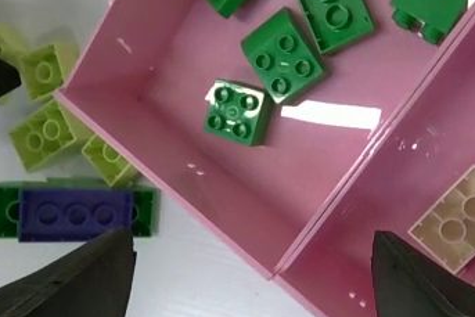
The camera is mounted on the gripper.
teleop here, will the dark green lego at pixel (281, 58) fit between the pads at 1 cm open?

no

